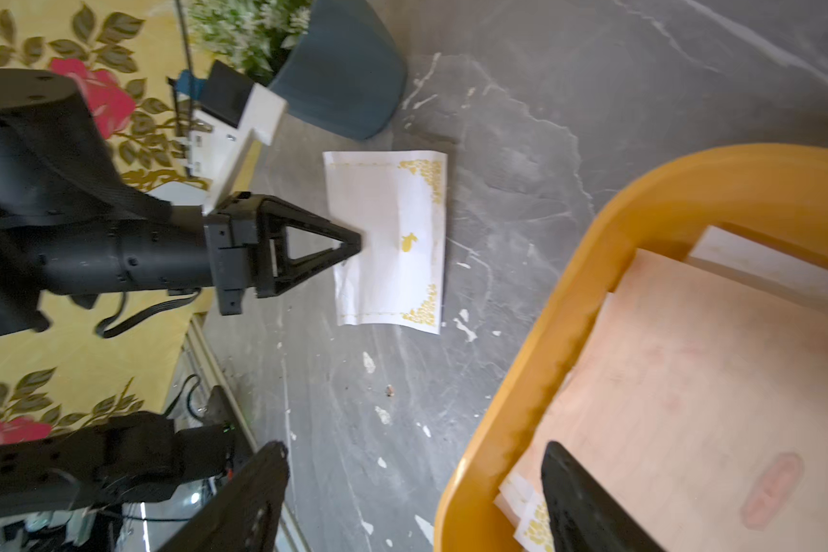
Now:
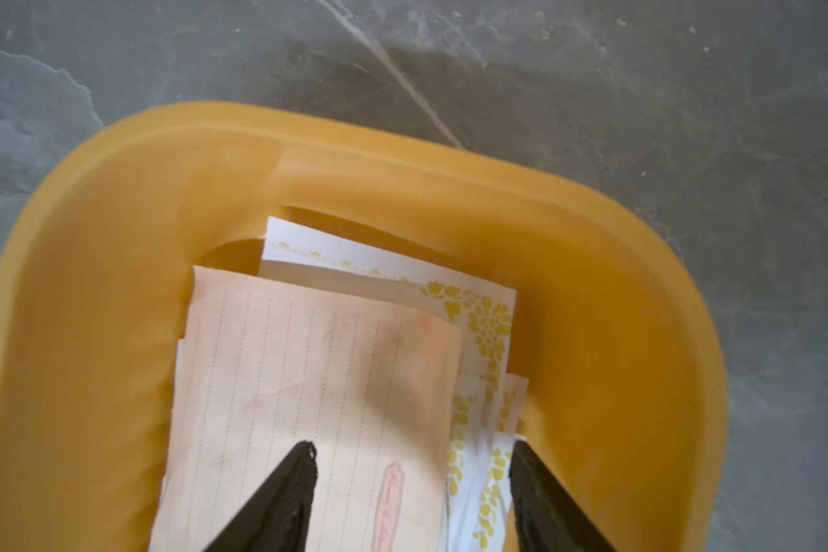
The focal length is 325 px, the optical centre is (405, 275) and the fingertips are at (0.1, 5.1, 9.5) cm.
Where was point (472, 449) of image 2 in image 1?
out of view
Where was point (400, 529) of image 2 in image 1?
[785, 513]
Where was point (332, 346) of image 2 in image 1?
[746, 334]
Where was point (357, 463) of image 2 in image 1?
[744, 435]
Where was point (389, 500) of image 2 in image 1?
[776, 482]
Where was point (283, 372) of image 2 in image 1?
[688, 339]
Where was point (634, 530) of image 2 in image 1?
out of view
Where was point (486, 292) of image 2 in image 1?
out of view
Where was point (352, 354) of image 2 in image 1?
[767, 347]
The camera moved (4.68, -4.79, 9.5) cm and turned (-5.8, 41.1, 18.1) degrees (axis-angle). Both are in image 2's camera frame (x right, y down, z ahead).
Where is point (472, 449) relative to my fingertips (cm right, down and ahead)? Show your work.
Same point in image 1: out of view, so can't triangulate
Estimated depth ≈ 12.1 cm
Right of the camera ≈ 2.5 cm
Down from the camera ≈ 6.0 cm
Offset = (right, down, depth) − fingertips = (2.5, 6.0, 12.1) − (0.1, 5.1, 9.5) = (2.4, 0.9, 2.6) cm
Between the fingers? no
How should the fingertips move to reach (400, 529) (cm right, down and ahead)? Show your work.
Same point in image 1: (785, 513)
Lens distortion: small
Without the rotation = (785, 513) rotated by (5.8, -41.1, -18.1) degrees = (475, 342)
Parallax in y = 342 − 529 = -187 px
Pixels from centre = 342 − 275 = 67 px
Depth = (focal length × move down − pixels from centre × move ahead) ÷ parallax = (325 × (-4.79) − 67 × 9.5) ÷ (-187) = (-1556.75 − 636.5) ÷ (-187) = -2193.25 ÷ (-187) = 11.7 cm
Right of the camera ≈ -0.2 cm
Down from the camera ≈ 8.5 cm
Offset = (right, down, depth) − fingertips = (-0.2, 8.5, 11.7) − (0.1, 5.1, 9.5) = (-0.3, 3.4, 2.2) cm
Between the fingers? no
